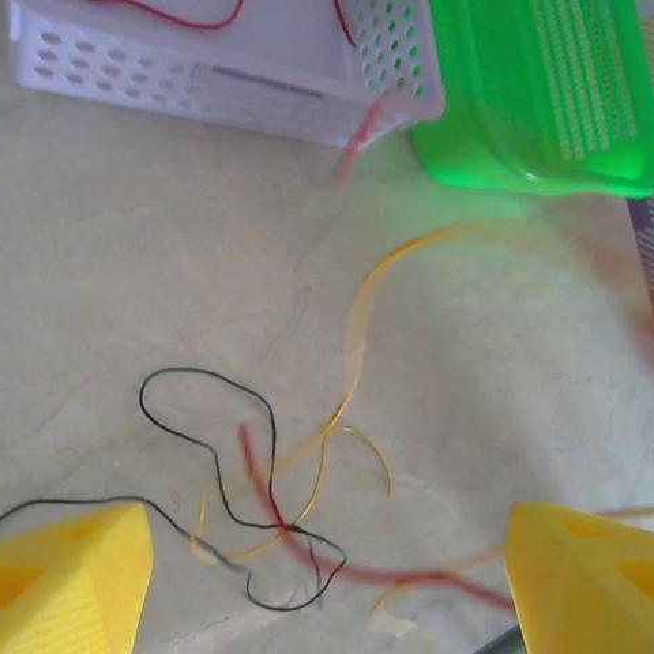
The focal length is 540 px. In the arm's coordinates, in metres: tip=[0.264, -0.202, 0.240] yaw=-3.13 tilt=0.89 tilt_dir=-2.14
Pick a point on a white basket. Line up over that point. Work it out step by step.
White basket: at (281, 71)
Where the gripper would land: (80, 491)
Offset right in the image ≈ 0.060 m
Offset up in the image ≈ 0.213 m
Image right, in the arm's axes = (cos(yaw), sin(yaw)) = (cos(-3.13), sin(-3.13)) = (-1.000, -0.012)
Image up, in the arm's axes = (-sin(yaw), cos(yaw)) = (0.012, -1.000)
Move = offset right · image right + offset up · image up = 0.060 · (-1.000, -0.012) + 0.213 · (0.012, -1.000) = (-0.057, -0.214) m
Goal = tip + move = (0.264, -0.202) + (-0.057, -0.214) = (0.207, -0.416) m
Length of the move = √((-0.057)² + (-0.214)²) = 0.221 m
Lined up before moving (within 0.02 m)? 0.221 ≥ 0.02, so no
